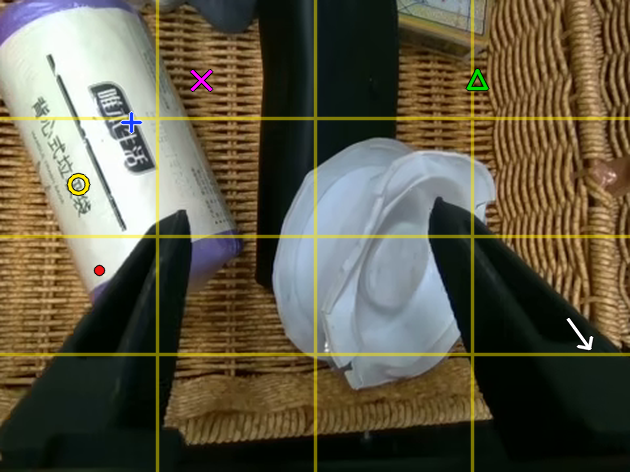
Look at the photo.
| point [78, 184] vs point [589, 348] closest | point [589, 348] |
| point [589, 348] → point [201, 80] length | 7.7 inches |
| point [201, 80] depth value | 8.3 inches |
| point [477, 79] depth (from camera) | 9.9 inches |
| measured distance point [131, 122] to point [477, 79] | 7.7 inches |
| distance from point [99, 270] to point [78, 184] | 1.3 inches |
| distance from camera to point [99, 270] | 5.7 inches |
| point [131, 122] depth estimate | 5.8 inches |
